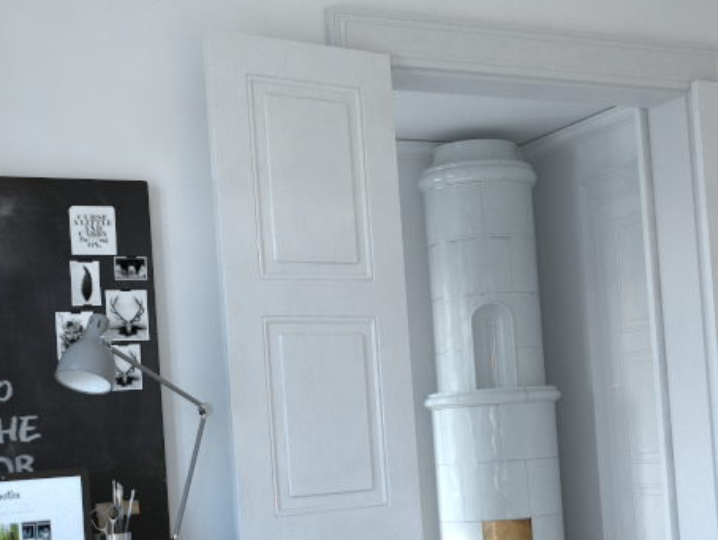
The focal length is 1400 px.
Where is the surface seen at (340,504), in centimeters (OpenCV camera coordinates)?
(-6, 73, 433)

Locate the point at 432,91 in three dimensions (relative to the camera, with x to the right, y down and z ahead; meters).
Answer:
(0.26, -0.63, 5.04)

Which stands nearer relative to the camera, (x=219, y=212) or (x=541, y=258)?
(x=219, y=212)

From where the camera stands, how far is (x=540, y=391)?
7618mm

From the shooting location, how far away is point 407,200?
26.9 feet

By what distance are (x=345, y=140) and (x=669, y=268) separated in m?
1.55

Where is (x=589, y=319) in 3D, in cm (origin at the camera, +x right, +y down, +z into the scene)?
(130, 27, 786)

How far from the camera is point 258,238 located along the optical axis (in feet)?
14.1

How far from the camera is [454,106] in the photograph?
24.3 feet

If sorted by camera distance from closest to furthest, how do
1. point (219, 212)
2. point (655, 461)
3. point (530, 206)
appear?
point (219, 212)
point (655, 461)
point (530, 206)

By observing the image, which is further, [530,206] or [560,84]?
[530,206]

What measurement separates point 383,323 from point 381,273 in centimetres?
16

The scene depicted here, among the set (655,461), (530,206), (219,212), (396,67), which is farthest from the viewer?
(530,206)

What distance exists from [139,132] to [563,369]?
4.39 meters

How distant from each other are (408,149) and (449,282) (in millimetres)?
862

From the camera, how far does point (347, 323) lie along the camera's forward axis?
14.6ft

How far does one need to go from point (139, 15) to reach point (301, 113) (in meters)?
0.56

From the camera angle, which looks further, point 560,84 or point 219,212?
point 560,84

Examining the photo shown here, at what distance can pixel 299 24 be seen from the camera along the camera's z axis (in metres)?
4.63

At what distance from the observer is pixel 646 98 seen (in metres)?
5.32

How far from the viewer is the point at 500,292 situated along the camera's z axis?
7706 mm

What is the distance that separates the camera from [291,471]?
424cm

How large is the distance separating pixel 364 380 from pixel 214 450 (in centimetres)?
52
